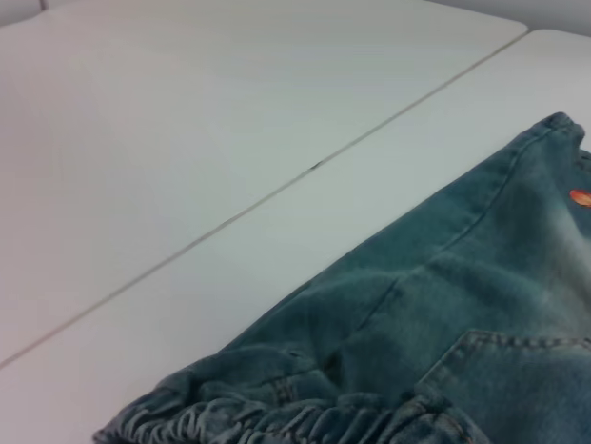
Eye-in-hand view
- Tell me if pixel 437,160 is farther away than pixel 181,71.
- no
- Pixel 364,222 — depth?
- Its depth is about 45.4 centimetres.
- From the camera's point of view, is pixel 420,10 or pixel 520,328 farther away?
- The farther one is pixel 420,10.
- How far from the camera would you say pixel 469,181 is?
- Somewhere near 47.4 centimetres.
